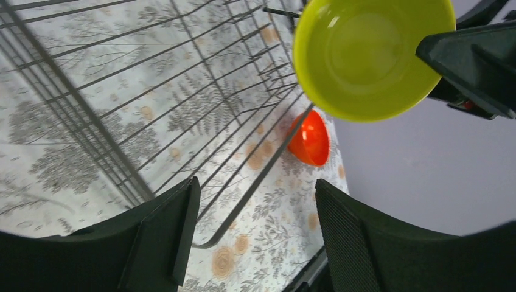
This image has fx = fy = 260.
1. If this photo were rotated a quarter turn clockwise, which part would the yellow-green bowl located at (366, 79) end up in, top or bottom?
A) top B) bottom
B
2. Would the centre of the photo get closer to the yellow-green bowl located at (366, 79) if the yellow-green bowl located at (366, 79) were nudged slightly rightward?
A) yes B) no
B
